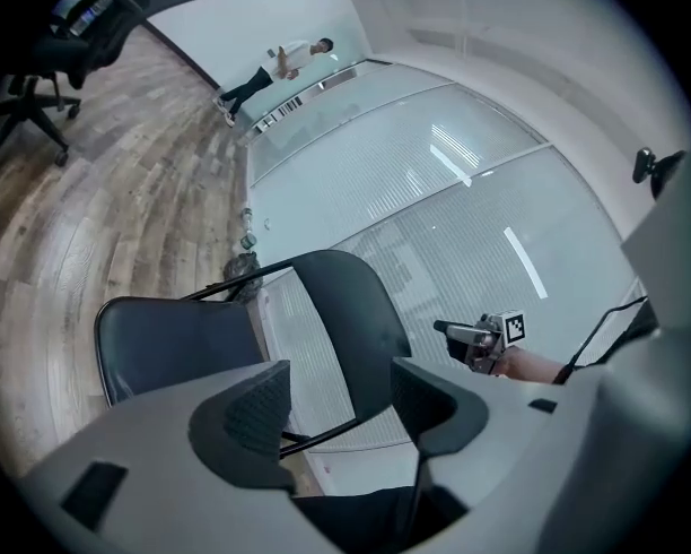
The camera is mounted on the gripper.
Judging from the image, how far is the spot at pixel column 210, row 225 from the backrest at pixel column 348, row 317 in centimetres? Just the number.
111.8
